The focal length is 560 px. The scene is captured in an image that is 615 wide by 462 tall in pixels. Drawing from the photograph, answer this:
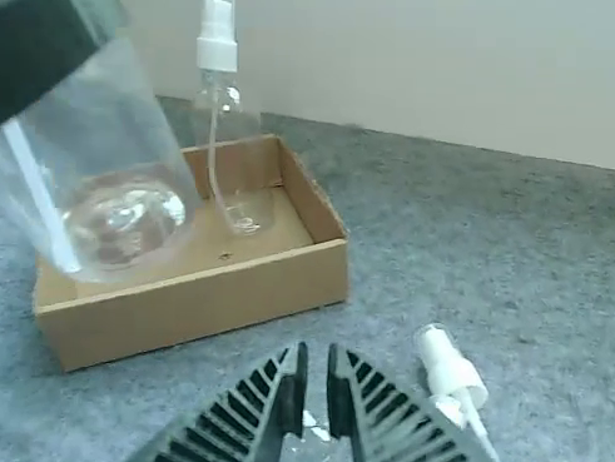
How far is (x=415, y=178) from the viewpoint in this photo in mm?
429

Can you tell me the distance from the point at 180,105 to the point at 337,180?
0.229 metres

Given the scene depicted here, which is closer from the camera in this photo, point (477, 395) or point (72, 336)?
point (477, 395)

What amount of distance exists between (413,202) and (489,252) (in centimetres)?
7.5

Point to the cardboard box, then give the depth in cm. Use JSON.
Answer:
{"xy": [191, 299], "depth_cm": 28.5}

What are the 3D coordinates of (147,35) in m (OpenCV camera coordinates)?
(-0.158, -0.194, 0.583)

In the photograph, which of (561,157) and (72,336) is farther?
(561,157)

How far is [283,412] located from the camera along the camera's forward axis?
0.117m

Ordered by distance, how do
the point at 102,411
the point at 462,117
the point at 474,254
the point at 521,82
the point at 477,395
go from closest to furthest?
the point at 477,395
the point at 102,411
the point at 474,254
the point at 521,82
the point at 462,117

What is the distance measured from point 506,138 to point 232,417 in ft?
1.306

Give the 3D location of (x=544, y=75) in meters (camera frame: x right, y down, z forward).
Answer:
(0.173, -0.114, 0.407)

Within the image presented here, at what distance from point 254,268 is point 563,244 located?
0.643 feet

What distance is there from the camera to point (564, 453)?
0.225 metres

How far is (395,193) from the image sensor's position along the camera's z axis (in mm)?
411

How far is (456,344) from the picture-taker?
28.2 centimetres

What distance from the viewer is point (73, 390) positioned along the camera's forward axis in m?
0.282

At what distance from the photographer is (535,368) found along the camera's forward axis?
0.264 meters

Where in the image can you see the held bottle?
(110, 190)

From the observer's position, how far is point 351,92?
0.497 m
